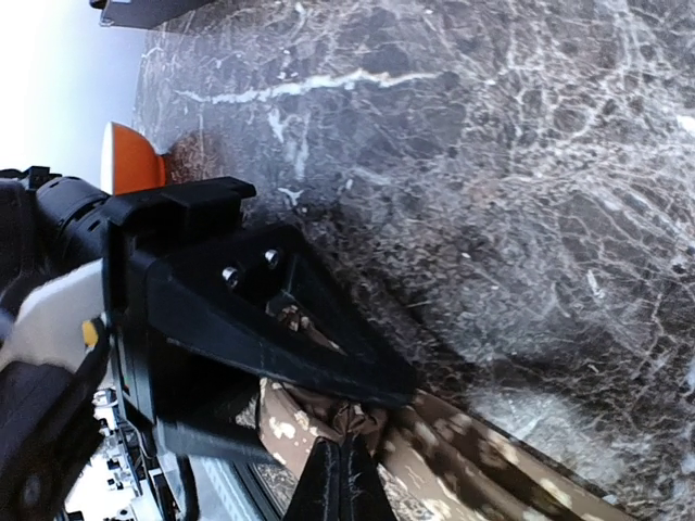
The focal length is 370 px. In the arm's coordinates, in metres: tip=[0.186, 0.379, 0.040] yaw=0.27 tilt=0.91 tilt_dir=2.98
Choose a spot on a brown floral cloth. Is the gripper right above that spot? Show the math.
Brown floral cloth: at (464, 469)
Spot straight below the gripper: (387, 425)
Gap right in the image ≈ 0.028 m
Gap up in the image ≈ -0.006 m
Image right, in the arm's axes = (cos(yaw), sin(yaw)) = (cos(0.27), sin(0.27)) = (0.964, 0.267)
Image up, in the arm's axes = (-sin(yaw), cos(yaw)) = (-0.267, 0.964)
Move = gap right × image right + gap up × image up = 0.028 × (0.964, 0.267) + (-0.006) × (-0.267, 0.964) = (0.029, 0.002) m
New position = tip + move = (0.186, 0.379) + (0.029, 0.002) = (0.215, 0.381) m
Distance to move = √(0.029² + 0.002²) = 0.029 m
Lined up (within 0.02 m)? 0.029 ≥ 0.02, so no
